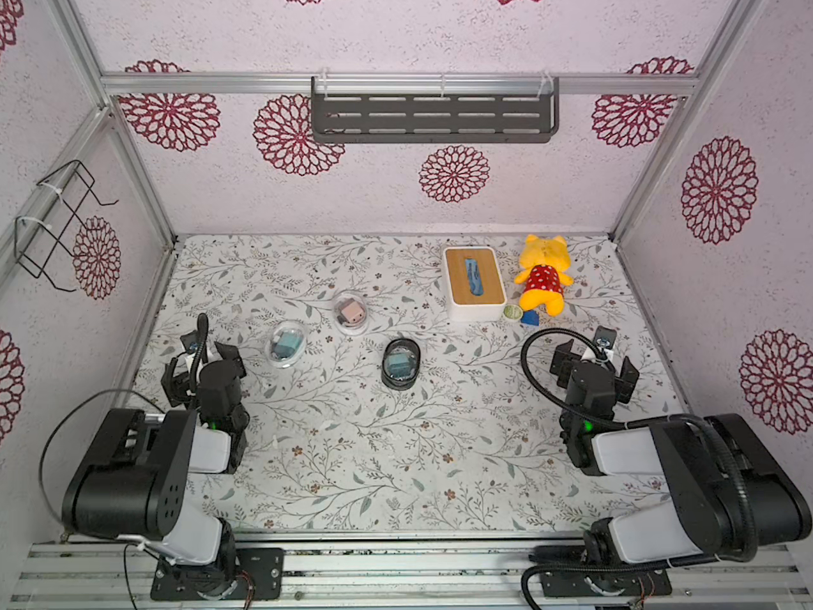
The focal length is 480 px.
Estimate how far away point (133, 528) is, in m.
0.447
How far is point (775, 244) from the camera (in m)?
0.799
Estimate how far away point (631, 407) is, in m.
0.941
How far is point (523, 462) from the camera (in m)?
0.873
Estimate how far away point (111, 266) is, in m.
1.031
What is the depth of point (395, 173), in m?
1.141
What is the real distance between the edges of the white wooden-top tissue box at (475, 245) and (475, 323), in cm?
19.4
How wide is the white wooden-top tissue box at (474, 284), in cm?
13.9
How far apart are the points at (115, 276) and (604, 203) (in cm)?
118.0
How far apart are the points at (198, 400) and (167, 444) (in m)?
0.226
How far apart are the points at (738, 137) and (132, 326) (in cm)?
132.4
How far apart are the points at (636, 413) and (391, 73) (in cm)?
82.8
